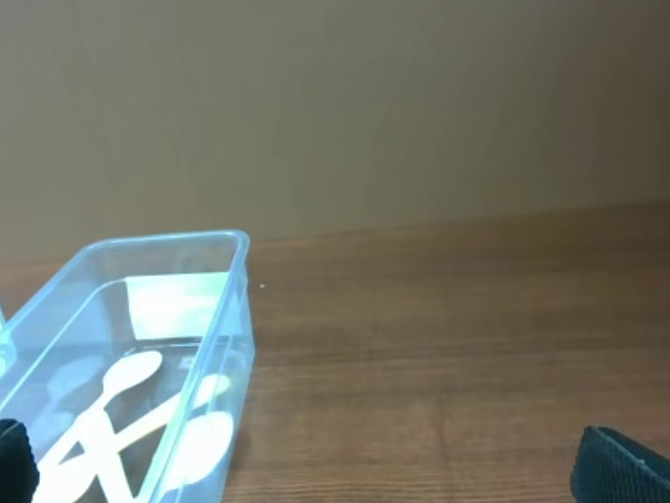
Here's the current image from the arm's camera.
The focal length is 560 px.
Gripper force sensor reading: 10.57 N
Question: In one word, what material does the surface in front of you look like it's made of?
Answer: Wood

Question: As seen in the photo, which lies farther from the camera: the beige wall at (309, 78) or the spoons at (130, 429)?
Answer: The beige wall.

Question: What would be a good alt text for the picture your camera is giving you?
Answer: A clear plastic container holding white spoons sits on a brown surface in front of a plain wall.

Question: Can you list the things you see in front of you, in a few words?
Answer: Clear container, white spoons, tabletop, plain wall

Question: What distance is there between the spoons at (130, 429) and pixel (512, 291)? In centimeters, please. Roughly is fine.
Answer: Approx. 33 cm.

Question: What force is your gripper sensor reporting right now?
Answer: My gripper force sensor is reporting 10.57 N.

